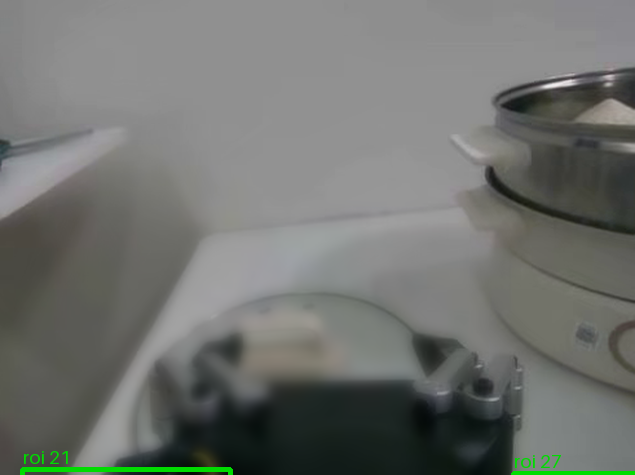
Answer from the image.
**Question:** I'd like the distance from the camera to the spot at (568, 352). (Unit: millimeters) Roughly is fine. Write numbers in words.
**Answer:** three hundred sixty-one millimetres

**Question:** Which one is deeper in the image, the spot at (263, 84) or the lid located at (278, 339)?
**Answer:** the spot at (263, 84)

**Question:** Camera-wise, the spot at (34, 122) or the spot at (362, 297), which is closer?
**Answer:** the spot at (362, 297)

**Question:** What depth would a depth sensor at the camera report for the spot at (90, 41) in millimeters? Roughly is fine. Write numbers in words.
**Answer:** six hundred twelve millimetres

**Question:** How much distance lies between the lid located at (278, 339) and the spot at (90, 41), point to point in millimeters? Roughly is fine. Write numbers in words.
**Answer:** five hundred thirty-two millimetres

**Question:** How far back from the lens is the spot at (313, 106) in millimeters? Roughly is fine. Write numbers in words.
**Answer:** six hundred sixty-one millimetres

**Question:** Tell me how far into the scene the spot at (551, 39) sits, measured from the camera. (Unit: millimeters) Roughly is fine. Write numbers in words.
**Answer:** six hundred twenty-five millimetres

